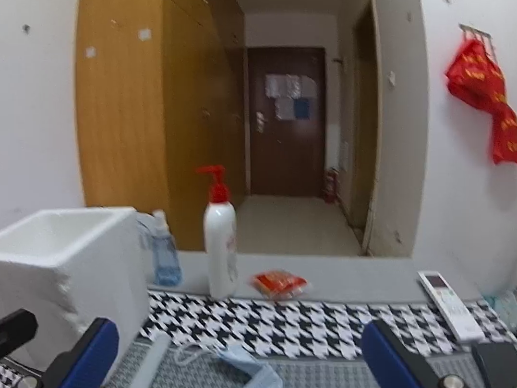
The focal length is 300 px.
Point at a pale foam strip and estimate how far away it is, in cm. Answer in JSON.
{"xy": [149, 368], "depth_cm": 30.4}
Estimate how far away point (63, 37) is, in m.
1.155
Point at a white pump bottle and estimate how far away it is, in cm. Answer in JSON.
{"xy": [220, 245], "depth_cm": 41.6}
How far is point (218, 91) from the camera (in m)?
2.326
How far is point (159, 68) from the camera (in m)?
1.275
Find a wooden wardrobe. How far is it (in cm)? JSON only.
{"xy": [142, 101], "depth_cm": 135.4}
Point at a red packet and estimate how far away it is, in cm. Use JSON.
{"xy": [279, 283], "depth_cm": 45.1}
